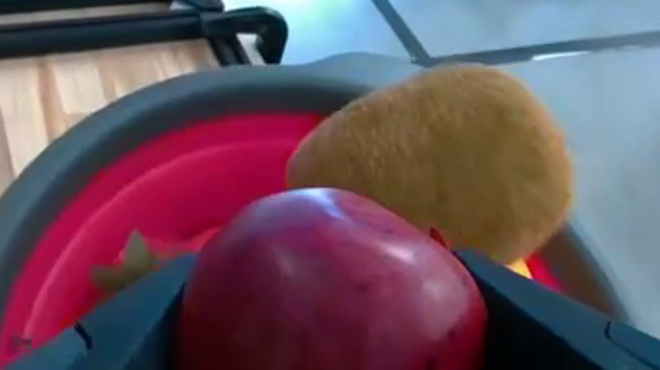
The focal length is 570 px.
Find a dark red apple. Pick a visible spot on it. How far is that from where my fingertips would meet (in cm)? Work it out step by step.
Where the fingertips would meet: pixel (336, 282), depth ≈ 10.9 cm
Dark red apple: pixel (332, 316), depth ≈ 7.2 cm
Ahead = object depth − fingertip depth = 7.2 − 10.9 = -3.7 cm
Right of the fingertips ≈ -0.4 cm
Down from the fingertips ≈ -0.2 cm
Total distance = √(ahead² + right² + down²) = √((-3.7)² + (-0.4)² + (-0.2)²) = 3.7 cm
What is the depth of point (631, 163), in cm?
195.6
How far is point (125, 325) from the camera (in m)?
0.074
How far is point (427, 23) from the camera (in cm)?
219.5
